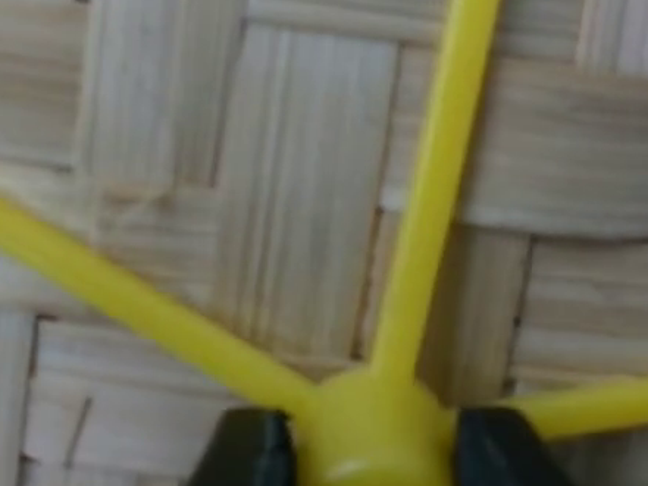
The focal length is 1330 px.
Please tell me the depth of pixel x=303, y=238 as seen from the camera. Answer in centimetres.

Roughly 9.6 centimeters from the viewpoint.

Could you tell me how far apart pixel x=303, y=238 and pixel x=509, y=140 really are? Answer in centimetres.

Somewhere around 1.6 centimeters.

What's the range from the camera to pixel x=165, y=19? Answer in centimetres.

Estimated at 9.1 centimeters.

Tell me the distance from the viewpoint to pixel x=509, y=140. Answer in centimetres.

The depth is 9.3 centimeters.

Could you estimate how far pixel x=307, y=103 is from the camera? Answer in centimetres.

Maybe 9.3 centimeters.

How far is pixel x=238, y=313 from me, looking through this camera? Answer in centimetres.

It's roughly 9.8 centimeters from the lens.

